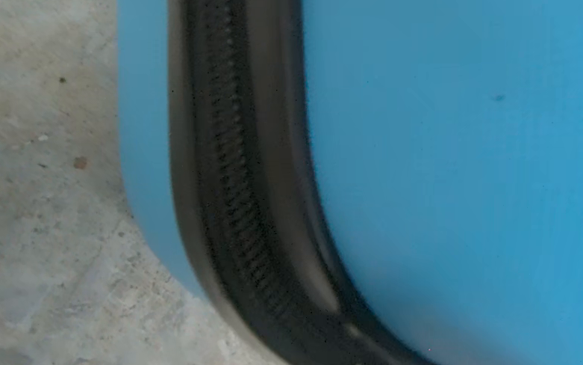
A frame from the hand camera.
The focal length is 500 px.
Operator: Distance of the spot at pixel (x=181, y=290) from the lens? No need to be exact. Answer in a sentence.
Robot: The spot at pixel (x=181, y=290) sits about 20cm away.
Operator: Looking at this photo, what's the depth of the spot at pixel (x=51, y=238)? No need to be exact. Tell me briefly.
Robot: About 18cm.
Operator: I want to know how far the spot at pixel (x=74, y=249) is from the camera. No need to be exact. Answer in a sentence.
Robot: The spot at pixel (x=74, y=249) sits about 18cm away.
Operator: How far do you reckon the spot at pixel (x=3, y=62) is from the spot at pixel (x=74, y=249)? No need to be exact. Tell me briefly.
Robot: Just about 6cm.
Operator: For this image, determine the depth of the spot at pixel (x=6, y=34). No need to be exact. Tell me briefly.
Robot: 18cm or so.
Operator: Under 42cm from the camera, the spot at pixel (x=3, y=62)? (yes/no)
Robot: yes
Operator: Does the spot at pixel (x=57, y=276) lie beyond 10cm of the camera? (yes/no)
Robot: yes
